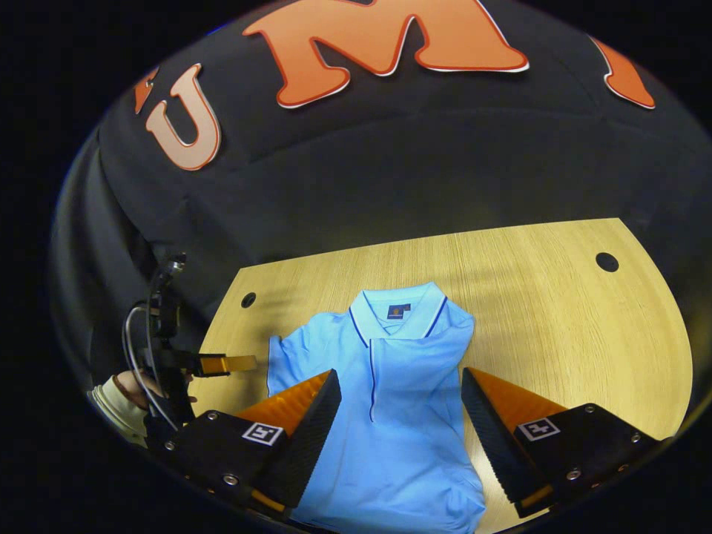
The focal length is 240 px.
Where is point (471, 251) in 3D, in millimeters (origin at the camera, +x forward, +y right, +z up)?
(447, 236, 39)

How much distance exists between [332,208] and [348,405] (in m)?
0.41

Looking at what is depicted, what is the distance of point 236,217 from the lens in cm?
53.8

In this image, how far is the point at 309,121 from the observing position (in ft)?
0.99

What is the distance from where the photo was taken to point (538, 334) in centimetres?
26.6

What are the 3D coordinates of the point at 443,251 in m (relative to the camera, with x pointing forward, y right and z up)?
(0.478, 0.183, 0.039)

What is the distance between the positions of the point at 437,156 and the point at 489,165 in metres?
0.09

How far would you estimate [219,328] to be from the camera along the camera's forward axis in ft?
1.88

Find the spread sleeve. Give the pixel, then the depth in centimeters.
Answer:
[285, 363], 40.6 centimeters

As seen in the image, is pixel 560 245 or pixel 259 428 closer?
pixel 259 428

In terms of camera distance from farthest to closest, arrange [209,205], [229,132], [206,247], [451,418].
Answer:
1. [206,247]
2. [209,205]
3. [229,132]
4. [451,418]

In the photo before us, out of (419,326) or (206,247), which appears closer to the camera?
(419,326)

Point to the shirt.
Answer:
(400, 400)

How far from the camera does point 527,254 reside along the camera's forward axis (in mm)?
377

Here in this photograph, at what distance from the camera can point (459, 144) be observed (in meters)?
0.30

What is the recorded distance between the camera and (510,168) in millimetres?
314

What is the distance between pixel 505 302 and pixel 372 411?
0.947 feet

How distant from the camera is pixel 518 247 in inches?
15.74

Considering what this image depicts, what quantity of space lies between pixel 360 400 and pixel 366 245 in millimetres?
392
